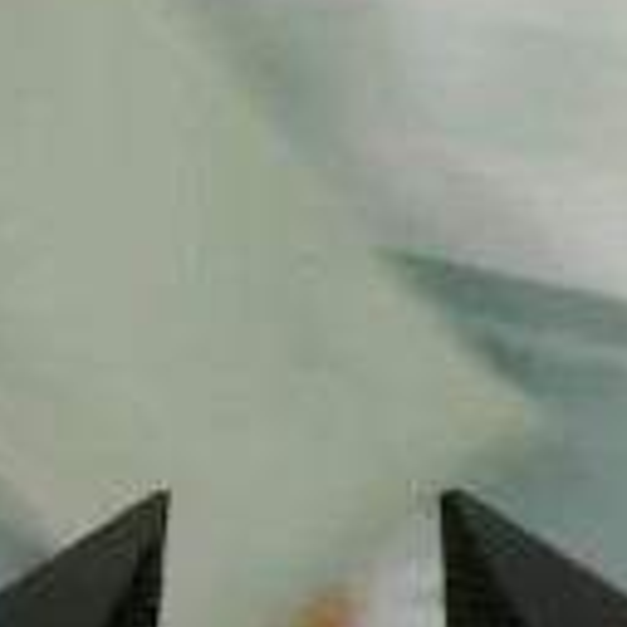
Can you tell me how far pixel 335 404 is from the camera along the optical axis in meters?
0.397

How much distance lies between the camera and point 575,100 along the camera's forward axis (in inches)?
13.93

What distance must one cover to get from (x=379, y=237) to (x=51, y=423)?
0.470ft

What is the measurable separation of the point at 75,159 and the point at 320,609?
0.624 ft

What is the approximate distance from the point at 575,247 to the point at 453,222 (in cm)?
4.1

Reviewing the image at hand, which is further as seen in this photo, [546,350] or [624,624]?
[546,350]

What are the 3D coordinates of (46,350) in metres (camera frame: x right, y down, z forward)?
(-0.102, 0.014, 0.426)

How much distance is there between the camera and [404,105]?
14.81 inches

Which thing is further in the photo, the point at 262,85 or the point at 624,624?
the point at 262,85

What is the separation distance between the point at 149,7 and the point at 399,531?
209 mm

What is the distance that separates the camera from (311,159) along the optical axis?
0.391 m

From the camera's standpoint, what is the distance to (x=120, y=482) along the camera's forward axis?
0.414 m

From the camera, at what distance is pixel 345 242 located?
0.390 meters

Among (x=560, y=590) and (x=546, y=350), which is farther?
(x=546, y=350)

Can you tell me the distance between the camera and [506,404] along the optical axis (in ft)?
1.247

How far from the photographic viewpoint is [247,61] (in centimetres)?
39.4

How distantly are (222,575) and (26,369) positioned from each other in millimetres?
108

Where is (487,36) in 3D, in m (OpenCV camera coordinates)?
(0.056, -0.089, 0.361)

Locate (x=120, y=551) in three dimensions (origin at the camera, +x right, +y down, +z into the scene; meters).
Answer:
(-0.028, 0.035, 0.163)

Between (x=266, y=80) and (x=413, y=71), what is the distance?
2.10 inches

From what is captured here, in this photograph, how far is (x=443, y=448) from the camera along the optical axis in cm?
38.8
